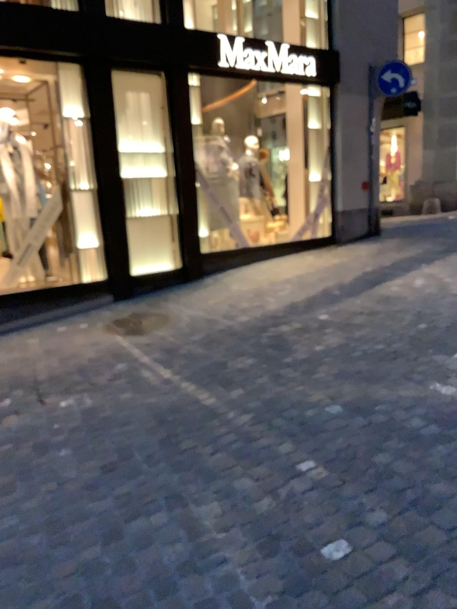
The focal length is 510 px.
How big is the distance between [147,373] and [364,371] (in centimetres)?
160

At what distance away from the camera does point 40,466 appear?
2.72 meters

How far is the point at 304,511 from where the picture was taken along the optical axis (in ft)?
6.68

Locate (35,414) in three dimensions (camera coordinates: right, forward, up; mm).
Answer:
(-1276, 3420, -773)

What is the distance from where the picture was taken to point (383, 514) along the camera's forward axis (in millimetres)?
1948

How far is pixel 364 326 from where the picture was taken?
418cm

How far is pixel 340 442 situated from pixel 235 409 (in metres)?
0.76

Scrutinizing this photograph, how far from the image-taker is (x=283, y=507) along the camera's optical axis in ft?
6.84

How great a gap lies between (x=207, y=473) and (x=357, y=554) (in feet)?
2.77

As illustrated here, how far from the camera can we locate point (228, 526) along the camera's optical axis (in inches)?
79.5

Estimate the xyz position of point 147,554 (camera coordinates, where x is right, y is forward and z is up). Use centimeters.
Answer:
(-30, 193, -96)

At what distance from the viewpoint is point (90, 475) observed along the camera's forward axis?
2.54 metres

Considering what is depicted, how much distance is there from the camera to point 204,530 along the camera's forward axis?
79.3 inches

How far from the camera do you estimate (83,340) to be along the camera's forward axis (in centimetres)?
486

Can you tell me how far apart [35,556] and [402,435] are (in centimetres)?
169

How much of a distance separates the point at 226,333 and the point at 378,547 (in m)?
2.90

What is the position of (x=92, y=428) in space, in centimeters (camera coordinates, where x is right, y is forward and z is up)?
(-81, 309, -78)

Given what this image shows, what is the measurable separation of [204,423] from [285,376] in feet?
2.43
